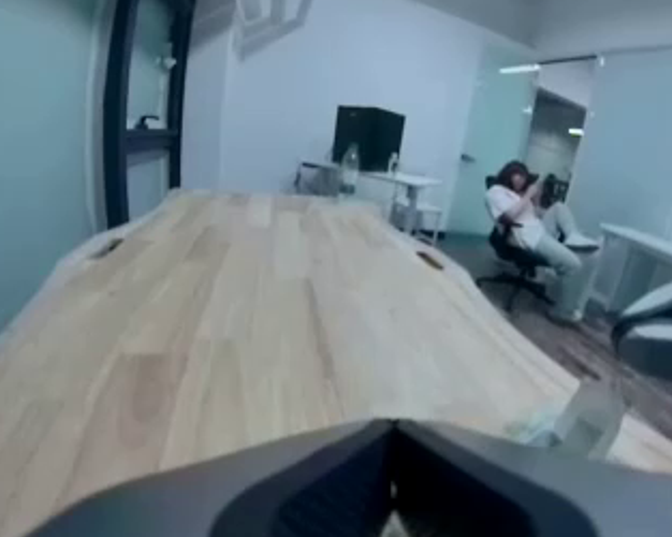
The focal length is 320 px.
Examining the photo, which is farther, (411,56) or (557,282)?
(411,56)

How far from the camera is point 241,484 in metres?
0.068

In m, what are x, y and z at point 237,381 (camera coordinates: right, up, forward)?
(-0.100, -0.112, 0.314)

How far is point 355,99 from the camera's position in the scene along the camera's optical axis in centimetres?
298.2

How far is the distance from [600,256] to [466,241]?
1.831 metres

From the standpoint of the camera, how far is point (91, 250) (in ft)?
1.880

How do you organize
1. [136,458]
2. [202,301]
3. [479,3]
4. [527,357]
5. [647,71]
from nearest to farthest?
[136,458] → [527,357] → [202,301] → [647,71] → [479,3]

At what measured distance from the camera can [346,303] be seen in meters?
0.487

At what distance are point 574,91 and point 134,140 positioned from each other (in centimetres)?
404.5

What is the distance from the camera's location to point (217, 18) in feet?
5.708

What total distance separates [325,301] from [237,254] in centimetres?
23.9

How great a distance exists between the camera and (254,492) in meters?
0.065

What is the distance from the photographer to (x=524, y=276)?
2315 millimetres

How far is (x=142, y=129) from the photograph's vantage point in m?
1.478

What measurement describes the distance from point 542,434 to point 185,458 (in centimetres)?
26.3

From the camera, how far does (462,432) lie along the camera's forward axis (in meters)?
0.095

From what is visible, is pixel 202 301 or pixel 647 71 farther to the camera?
pixel 647 71

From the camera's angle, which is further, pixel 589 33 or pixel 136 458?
pixel 589 33

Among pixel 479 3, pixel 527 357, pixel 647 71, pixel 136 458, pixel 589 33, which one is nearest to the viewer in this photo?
pixel 136 458

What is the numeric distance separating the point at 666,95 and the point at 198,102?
362.0cm

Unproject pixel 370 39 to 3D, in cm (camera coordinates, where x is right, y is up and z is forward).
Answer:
(28.1, 227.1, 278.5)

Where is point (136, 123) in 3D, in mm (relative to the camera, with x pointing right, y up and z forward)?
(-1049, 730, 1488)

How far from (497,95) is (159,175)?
3.527m
